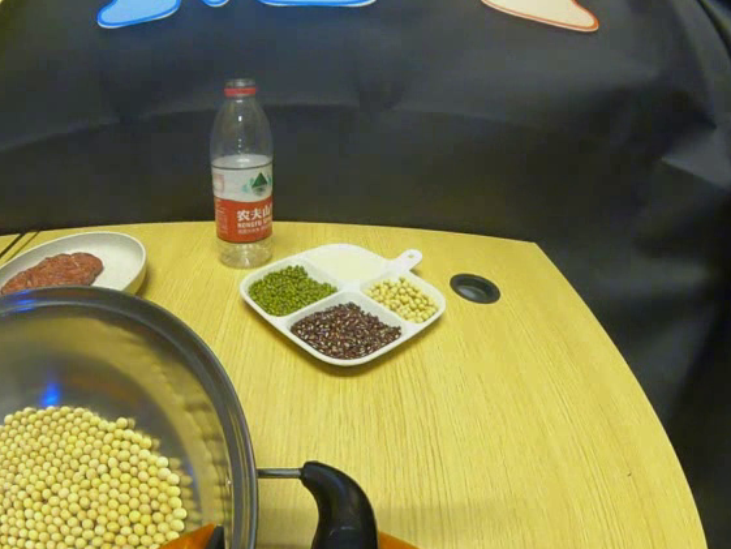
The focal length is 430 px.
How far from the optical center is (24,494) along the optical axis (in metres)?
0.135

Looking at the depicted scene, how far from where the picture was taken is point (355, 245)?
46.2cm

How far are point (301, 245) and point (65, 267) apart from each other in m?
0.272

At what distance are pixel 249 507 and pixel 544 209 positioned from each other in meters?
0.564

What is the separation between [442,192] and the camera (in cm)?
54.0

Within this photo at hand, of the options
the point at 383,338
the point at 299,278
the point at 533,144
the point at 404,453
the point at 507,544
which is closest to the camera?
the point at 507,544

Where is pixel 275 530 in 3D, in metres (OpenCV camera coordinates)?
(-0.044, 0.157, 0.185)

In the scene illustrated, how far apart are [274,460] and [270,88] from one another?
18.05 inches

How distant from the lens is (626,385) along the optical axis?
0.331m

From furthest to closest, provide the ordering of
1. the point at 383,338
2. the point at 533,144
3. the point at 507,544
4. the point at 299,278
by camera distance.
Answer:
the point at 533,144, the point at 299,278, the point at 383,338, the point at 507,544

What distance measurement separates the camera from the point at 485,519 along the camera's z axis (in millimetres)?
205

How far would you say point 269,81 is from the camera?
0.455 metres

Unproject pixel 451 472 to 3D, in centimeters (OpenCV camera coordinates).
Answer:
(6.1, 13.7, 23.6)

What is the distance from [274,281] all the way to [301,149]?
21.4 centimetres

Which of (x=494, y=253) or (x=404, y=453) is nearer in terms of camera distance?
(x=404, y=453)

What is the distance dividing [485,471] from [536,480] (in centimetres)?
3.9

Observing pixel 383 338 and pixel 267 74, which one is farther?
pixel 267 74

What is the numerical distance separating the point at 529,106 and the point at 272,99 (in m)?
0.317

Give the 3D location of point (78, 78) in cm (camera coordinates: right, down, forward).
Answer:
(-34.3, -32.7, 40.5)

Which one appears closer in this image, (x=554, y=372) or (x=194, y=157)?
(x=554, y=372)

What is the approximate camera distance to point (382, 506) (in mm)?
209

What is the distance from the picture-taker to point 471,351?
347 millimetres

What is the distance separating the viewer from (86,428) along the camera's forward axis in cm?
18.3
